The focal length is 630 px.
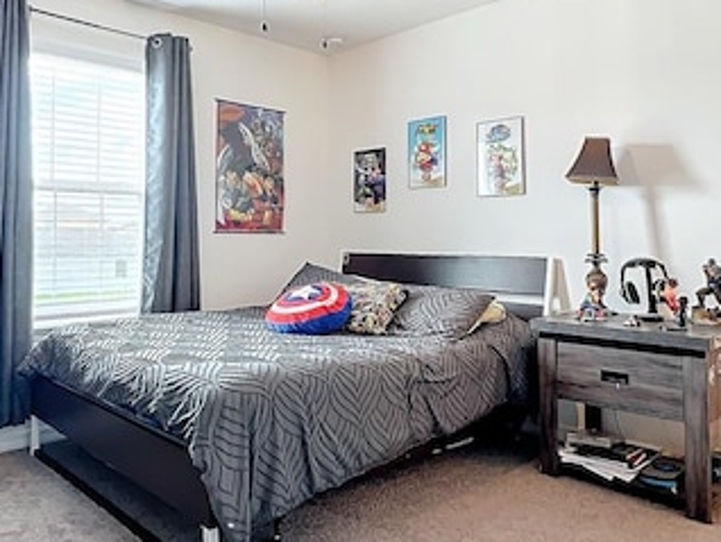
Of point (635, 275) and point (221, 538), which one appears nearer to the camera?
point (221, 538)

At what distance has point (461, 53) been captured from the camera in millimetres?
3916

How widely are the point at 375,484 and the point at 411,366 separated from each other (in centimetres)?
63

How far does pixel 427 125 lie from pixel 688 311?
6.12 ft

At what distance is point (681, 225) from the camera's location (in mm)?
3167

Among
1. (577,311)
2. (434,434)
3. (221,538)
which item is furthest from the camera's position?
(577,311)

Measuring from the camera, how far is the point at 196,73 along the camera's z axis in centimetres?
386

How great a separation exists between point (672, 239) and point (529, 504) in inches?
57.0

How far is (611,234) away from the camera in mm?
3381

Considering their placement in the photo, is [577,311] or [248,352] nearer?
[248,352]

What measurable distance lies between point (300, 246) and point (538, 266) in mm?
1753

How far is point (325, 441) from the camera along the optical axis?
220cm

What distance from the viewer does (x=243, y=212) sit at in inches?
164

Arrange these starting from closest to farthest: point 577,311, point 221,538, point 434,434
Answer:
point 221,538, point 434,434, point 577,311

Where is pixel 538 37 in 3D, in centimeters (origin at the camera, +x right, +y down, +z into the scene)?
(97, -131, 357)

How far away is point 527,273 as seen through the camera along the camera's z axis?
3601 millimetres

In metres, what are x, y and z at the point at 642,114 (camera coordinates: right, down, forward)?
(1.38, -0.79, 3.25)

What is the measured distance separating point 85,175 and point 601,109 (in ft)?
9.31

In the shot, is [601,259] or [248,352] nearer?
[248,352]

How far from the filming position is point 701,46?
306cm

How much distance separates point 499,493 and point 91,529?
5.52 ft

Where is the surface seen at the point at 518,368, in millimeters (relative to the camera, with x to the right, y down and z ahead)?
(745, 466, 3193)

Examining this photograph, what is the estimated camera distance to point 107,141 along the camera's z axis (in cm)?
351
